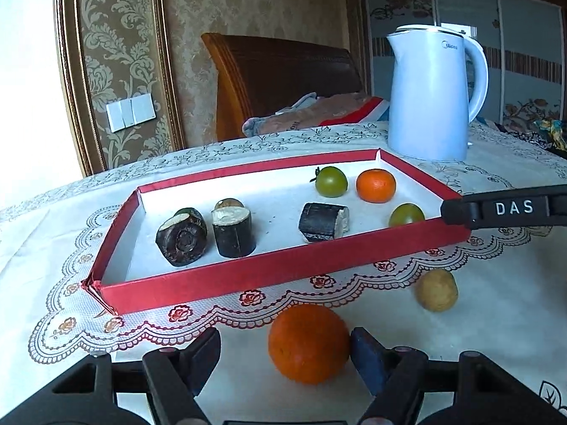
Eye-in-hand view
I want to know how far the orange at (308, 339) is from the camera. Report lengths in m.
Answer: 0.133 m.
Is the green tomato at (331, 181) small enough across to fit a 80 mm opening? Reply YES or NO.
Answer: YES.
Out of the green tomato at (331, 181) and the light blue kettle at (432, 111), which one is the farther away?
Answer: The light blue kettle.
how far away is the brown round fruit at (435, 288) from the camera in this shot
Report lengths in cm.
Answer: 18.5 cm.
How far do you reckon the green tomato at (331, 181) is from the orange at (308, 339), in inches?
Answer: 9.1 in.
